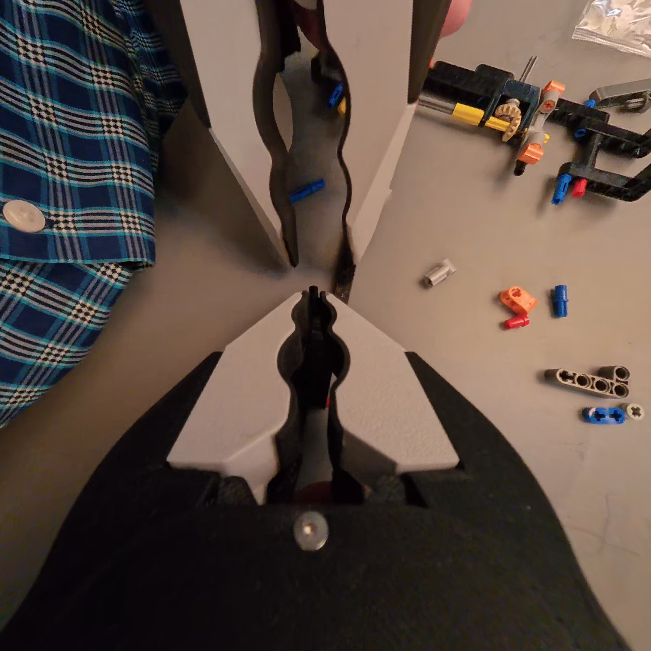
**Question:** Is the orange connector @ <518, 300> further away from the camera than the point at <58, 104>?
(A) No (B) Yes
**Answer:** B

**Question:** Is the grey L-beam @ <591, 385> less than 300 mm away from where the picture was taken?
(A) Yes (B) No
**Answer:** A

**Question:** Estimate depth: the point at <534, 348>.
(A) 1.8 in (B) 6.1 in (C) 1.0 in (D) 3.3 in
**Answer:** B

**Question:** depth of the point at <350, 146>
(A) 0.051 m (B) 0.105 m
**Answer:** B

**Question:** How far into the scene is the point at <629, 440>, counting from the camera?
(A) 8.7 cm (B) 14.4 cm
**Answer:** B

